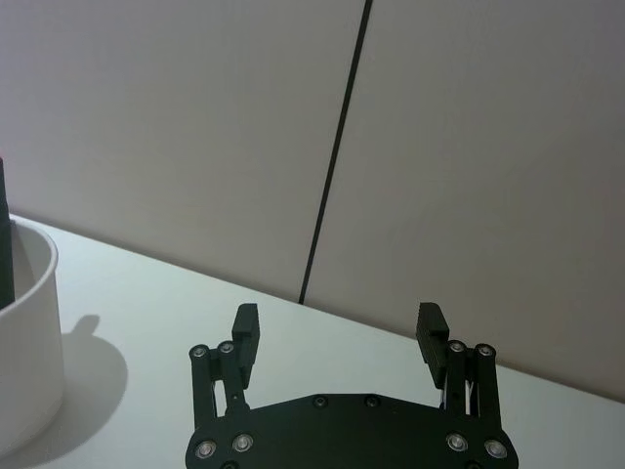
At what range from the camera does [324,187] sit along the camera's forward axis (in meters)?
0.292

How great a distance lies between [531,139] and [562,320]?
159 mm

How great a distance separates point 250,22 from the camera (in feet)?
0.792

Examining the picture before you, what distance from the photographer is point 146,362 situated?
27.5 centimetres

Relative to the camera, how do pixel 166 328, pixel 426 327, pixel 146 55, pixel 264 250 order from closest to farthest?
pixel 426 327
pixel 146 55
pixel 166 328
pixel 264 250

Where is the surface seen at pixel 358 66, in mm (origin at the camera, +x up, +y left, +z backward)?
(106, -28, -241)

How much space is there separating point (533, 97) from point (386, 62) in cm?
9.1

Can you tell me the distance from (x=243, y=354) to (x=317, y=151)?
6.77 inches

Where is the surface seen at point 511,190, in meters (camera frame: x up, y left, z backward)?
(0.030, -0.134, -0.260)

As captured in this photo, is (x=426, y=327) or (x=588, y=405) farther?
(x=588, y=405)

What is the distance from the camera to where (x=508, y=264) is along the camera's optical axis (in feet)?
0.953

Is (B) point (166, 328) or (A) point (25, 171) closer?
(B) point (166, 328)

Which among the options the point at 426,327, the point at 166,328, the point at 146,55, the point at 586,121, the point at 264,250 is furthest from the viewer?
the point at 264,250

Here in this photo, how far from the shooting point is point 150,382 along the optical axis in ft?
0.865

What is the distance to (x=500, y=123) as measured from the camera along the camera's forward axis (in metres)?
0.239

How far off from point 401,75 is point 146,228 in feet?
0.846

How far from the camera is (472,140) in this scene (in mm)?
249

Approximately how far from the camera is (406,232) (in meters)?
0.295

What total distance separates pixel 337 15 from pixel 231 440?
0.228m

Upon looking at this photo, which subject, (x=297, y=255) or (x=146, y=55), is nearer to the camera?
(x=146, y=55)

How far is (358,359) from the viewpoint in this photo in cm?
31.5

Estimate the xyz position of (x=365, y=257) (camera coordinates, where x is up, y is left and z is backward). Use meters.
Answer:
(-0.019, -0.042, -0.317)

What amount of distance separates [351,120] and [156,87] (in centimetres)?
14.5
